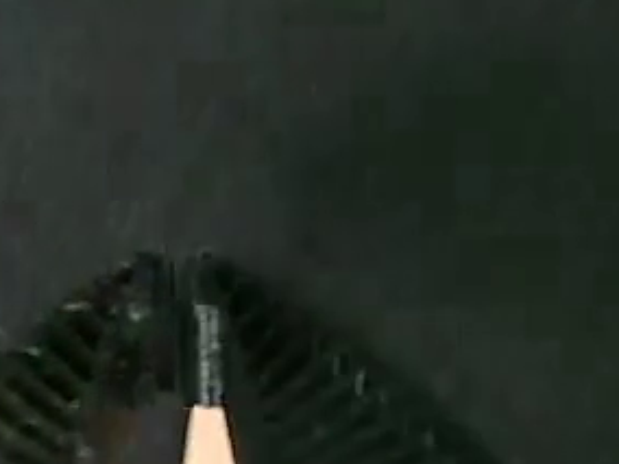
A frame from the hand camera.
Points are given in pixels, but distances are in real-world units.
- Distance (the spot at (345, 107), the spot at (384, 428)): 5.4 cm
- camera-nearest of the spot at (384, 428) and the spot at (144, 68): the spot at (384, 428)
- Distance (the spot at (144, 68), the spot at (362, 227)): 3.9 cm
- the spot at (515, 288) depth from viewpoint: 14.9 cm
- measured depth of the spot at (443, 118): 14.1 cm
